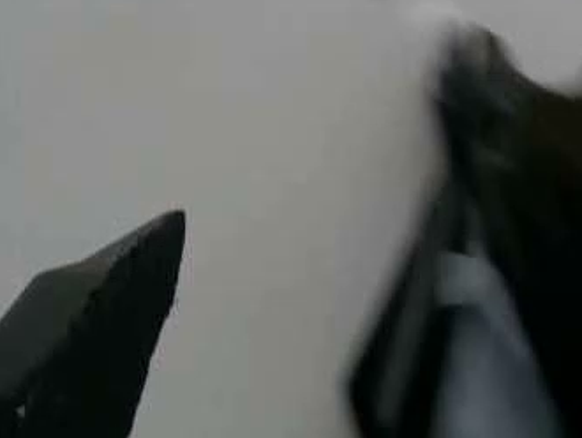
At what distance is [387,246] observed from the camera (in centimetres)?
42.6

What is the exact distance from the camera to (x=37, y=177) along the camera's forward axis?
36.1 cm

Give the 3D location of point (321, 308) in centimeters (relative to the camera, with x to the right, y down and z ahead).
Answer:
(2.4, 4.7, 40.5)

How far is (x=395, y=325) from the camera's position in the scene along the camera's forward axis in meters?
0.41

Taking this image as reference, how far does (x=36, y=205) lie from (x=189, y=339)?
4.26 inches

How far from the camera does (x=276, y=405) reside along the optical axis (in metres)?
0.39

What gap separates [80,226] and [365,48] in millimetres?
224

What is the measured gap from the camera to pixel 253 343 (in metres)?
0.39

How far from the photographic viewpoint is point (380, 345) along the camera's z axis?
40.9cm

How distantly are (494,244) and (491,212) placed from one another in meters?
0.02

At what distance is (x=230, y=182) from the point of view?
39.6 centimetres

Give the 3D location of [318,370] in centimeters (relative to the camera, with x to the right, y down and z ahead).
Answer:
(2.1, 7.9, 39.9)

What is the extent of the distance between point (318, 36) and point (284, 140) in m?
0.07

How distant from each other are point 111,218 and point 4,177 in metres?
0.06

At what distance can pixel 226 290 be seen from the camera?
387 mm

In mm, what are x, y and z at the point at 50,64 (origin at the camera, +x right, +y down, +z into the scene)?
(-144, -70, 370)

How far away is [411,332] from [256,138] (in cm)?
14.9

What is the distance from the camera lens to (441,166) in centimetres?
44.8
